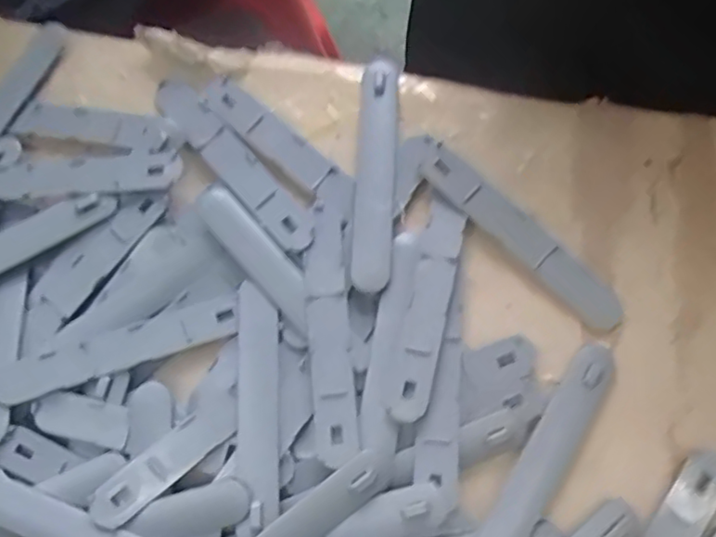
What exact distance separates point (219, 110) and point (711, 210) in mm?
195

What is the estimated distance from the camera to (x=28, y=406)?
0.23 m

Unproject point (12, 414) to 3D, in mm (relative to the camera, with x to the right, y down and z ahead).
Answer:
(-124, 52, 226)

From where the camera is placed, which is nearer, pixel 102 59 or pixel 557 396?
pixel 557 396

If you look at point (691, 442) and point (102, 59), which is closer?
point (691, 442)

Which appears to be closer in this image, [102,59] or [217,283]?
[217,283]

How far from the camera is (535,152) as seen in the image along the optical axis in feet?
0.80

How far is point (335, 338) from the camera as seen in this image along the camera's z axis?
0.757ft

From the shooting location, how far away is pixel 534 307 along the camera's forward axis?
0.23 metres

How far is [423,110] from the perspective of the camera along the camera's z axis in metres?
0.25

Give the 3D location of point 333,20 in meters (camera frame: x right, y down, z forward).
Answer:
(-0.042, -0.428, 1.089)

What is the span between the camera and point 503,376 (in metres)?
0.23

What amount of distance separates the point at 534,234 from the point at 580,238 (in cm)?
1.7

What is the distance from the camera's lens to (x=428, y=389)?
221 mm

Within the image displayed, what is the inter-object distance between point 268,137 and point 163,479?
13.4 centimetres

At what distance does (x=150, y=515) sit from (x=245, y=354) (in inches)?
2.48

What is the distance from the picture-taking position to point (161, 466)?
0.22 m

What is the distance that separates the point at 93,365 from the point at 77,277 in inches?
1.43

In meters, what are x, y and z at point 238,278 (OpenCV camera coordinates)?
(-0.045, 0.004, 0.240)

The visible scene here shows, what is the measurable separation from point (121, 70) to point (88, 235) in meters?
0.07

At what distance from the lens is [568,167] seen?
241 millimetres
